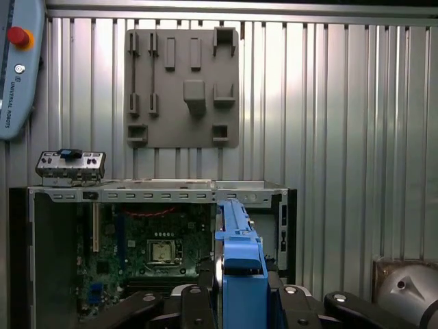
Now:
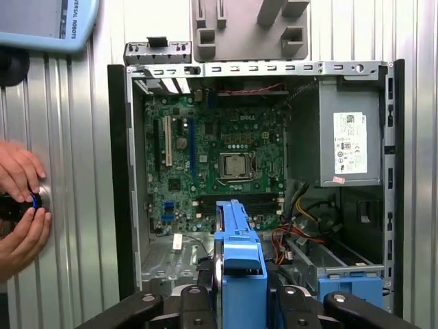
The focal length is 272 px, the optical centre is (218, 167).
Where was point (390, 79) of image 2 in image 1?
[284, 206]
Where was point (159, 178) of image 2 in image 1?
[87, 261]
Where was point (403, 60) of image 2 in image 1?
[296, 190]
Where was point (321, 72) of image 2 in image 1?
[214, 200]
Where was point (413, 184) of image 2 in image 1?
[341, 272]
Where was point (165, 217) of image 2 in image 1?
[92, 299]
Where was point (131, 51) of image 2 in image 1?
[43, 162]
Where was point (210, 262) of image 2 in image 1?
on the gripper
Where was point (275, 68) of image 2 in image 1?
[169, 196]
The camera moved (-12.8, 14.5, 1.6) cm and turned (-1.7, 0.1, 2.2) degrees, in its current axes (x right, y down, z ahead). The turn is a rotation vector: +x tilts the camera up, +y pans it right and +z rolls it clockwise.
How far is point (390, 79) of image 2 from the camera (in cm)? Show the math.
In image 1: (284, 206)
Lens distortion: small
Corrected for the turn = (284, 206) rotated by (1.7, -0.1, -2.2) degrees = (285, 195)
Shift in y = 195 - 79 = 116 px
Pixels from centre = 195 - 167 = 28 px
Depth = (focal length × move down - pixels from centre × move ahead) / shift = (272 × 14.5 - 28 × 1.6) / 116 = (3944 - 44.8) / 116 = 3899.2 / 116 = 33.6 cm
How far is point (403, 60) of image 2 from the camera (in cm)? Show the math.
In image 1: (296, 190)
Lens distortion: small
Corrected for the turn = (296, 190) rotated by (1.7, -0.1, -2.2) degrees = (296, 179)
Shift in y = 179 - 60 = 119 px
Pixels from centre = 179 - 167 = 12 px
Depth = (focal length × move down - pixels from centre × move ahead) / shift = (272 × 14.5 - 12 × 1.6) / 119 = (3944 - 19.2) / 119 = 3924.8 / 119 = 33.0 cm
